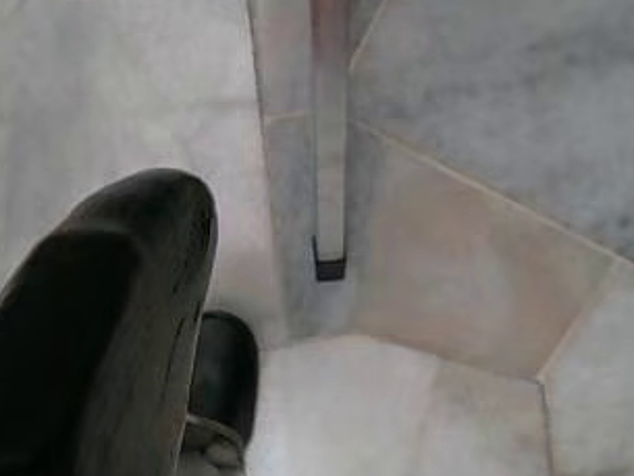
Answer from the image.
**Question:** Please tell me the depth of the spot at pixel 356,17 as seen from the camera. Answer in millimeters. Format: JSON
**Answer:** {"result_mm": 622}

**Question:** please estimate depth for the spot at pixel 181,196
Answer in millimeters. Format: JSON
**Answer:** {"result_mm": 95}

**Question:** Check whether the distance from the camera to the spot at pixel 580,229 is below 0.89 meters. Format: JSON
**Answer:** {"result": true}

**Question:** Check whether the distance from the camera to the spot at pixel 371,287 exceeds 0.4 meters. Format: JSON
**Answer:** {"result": true}

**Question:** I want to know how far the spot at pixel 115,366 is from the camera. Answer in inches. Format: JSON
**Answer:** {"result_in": 2.6}

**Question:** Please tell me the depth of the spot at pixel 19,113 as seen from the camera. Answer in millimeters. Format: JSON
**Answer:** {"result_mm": 627}

